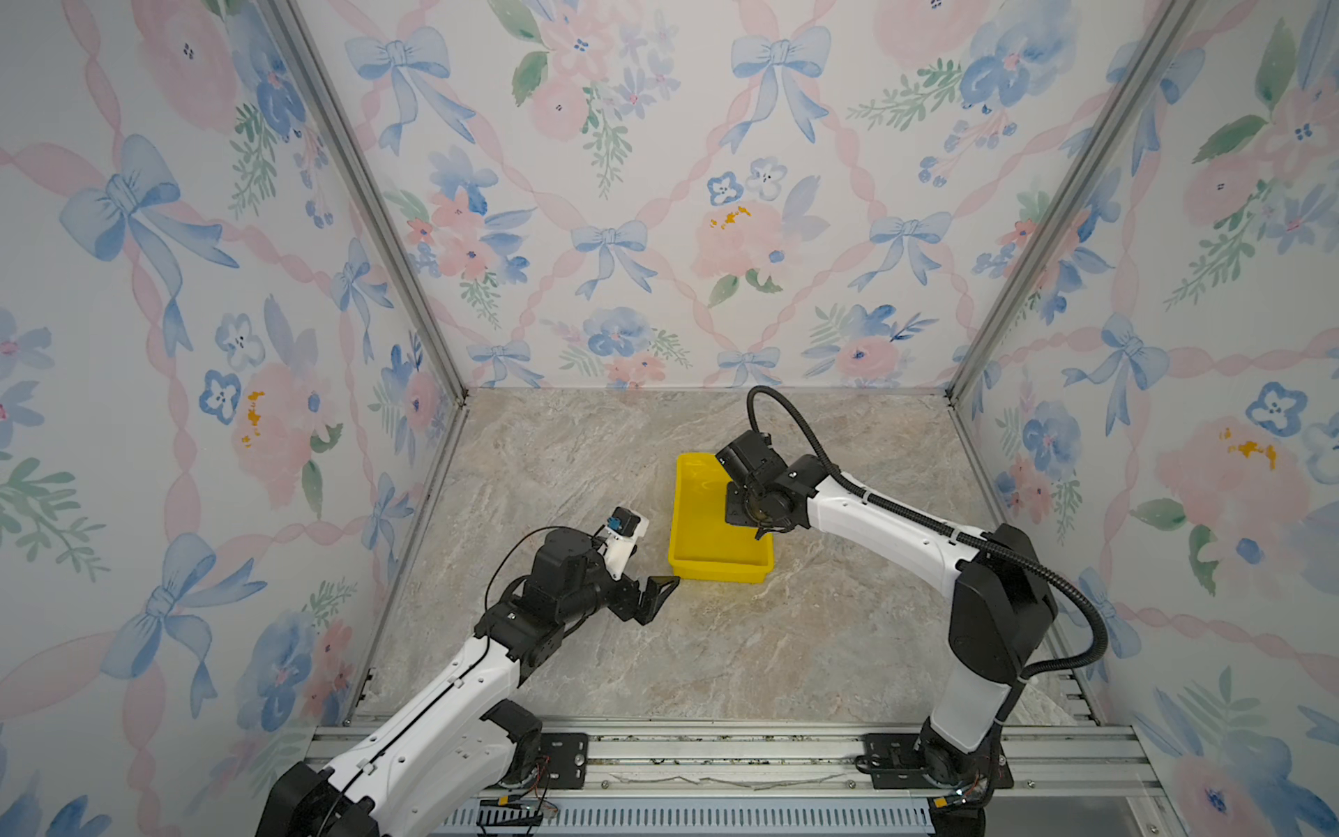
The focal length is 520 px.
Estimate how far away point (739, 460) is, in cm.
69.9
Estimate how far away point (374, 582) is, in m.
0.939
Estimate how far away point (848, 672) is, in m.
0.838
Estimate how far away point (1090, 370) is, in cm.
86.7
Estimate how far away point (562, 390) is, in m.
1.230
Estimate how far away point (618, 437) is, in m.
1.144
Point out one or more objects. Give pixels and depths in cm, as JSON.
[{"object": "aluminium base rail frame", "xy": [871, 772], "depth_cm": 74.4}]
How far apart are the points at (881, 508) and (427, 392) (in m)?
0.984
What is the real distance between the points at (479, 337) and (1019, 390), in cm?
113.3
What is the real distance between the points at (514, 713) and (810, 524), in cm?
45.7
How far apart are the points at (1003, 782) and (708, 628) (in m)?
0.464
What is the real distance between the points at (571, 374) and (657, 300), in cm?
29.1
